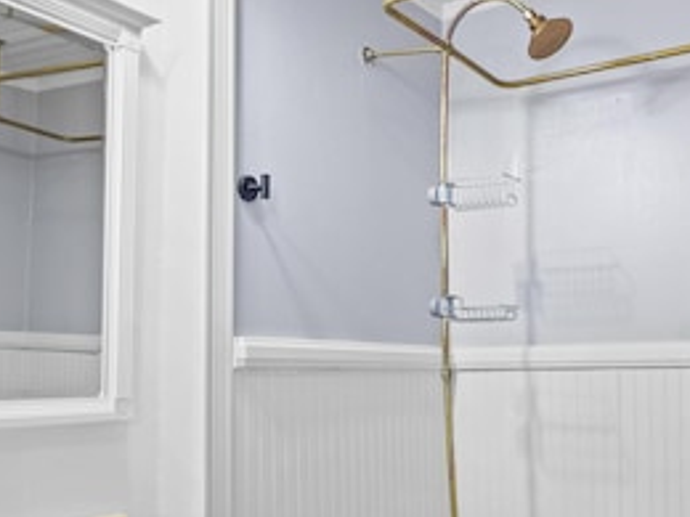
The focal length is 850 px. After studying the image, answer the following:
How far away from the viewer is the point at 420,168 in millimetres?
2686

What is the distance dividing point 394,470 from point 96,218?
1074mm

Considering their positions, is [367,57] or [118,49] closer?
[118,49]

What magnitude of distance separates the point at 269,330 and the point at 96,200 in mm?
483

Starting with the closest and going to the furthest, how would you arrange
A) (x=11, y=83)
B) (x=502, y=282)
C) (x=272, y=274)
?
(x=11, y=83) → (x=272, y=274) → (x=502, y=282)

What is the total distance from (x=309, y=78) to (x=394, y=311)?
69 centimetres

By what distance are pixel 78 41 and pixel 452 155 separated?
127 cm

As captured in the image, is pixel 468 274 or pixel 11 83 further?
pixel 468 274

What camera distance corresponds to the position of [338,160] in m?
2.37

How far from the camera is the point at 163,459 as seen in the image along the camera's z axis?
192 cm

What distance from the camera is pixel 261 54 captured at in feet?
7.16

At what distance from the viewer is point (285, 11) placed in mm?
2264

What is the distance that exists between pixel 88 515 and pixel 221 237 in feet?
2.16

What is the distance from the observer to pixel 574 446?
7.95 feet

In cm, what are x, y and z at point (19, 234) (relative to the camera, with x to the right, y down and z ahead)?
(-62, -4, 178)

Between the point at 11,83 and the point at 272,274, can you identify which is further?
the point at 272,274

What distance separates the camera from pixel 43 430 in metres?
1.73

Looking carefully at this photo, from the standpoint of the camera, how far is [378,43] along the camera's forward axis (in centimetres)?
255

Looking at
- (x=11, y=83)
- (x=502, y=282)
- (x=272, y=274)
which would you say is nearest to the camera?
(x=11, y=83)

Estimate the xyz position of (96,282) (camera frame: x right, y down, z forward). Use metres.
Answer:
(-0.51, 0.06, 1.87)

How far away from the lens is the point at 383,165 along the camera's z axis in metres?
2.53

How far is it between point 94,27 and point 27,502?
0.97 meters

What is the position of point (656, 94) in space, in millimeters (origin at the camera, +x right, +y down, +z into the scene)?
(912, -476, 2434)
